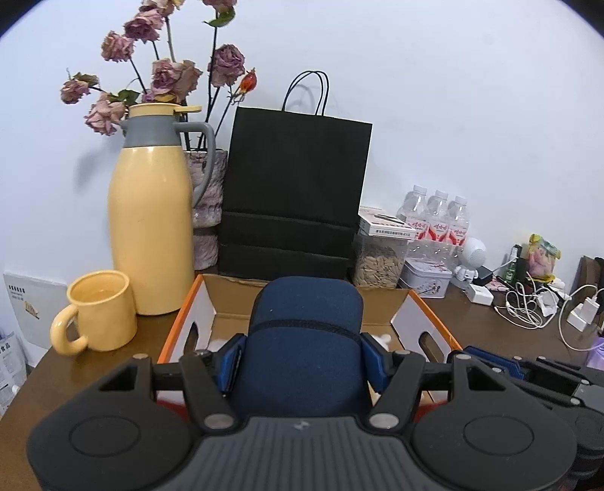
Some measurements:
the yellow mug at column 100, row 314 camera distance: 27.8 cm
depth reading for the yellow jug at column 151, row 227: 34.4 cm
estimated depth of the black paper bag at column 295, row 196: 50.4 cm
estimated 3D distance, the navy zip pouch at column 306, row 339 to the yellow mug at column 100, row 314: 29.5 cm
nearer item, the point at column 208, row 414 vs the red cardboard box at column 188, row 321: the point at column 208, row 414
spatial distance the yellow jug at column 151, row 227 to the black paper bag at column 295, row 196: 26.4 cm
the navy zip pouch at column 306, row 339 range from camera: 12.5 cm
